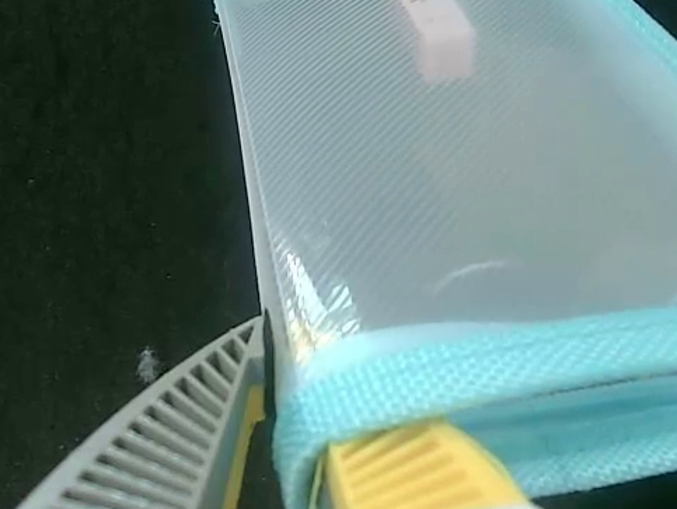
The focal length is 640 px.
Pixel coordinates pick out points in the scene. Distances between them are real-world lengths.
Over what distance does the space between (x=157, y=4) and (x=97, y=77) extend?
0.141 feet

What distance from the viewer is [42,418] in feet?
0.791

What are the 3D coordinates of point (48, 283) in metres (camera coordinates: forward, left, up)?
(0.247, 0.112, -0.011)

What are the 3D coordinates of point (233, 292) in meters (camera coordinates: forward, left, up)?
(0.247, 0.041, -0.015)

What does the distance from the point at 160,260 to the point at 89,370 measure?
4.9 cm

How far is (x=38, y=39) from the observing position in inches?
10.68

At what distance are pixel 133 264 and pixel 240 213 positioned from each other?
1.78 inches

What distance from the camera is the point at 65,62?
268 mm

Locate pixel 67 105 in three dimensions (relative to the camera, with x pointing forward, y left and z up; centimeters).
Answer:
(26.1, 11.1, 6.1)

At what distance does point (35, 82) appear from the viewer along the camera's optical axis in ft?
0.870

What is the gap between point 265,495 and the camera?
0.775 ft

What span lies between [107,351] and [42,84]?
11.4 centimetres

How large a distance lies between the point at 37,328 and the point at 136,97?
0.328ft

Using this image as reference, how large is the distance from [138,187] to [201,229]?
30 mm

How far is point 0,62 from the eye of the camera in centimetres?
26.9

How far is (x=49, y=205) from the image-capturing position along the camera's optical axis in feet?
0.823

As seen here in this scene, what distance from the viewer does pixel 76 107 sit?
261mm

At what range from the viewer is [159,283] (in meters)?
0.247
